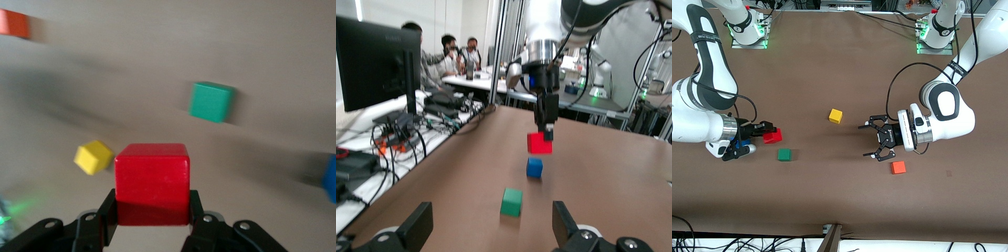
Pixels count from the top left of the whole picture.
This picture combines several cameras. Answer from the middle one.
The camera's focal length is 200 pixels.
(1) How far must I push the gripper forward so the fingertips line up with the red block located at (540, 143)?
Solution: 0.330 meters
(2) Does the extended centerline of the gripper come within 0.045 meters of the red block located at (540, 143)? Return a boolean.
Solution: False
